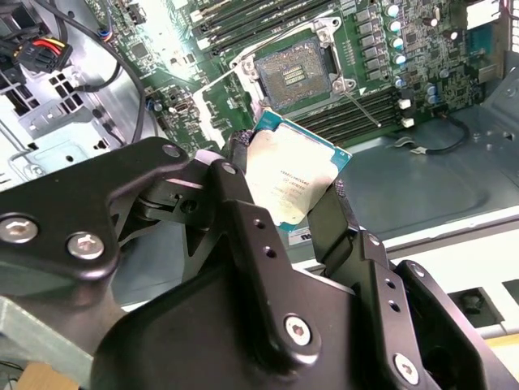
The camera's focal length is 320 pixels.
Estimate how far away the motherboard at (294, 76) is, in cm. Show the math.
Actual size ≈ 30.3 cm
Edges: (140, 76), (478, 76)
Apparent size = 478 − 140 = 338 px
Depth = focal length × actual size ÷ apparent size = 320 × 30.3 ÷ 338 = 28.7 cm
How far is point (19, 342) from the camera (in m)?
0.060
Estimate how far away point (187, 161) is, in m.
0.106
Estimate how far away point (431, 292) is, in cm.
10.4
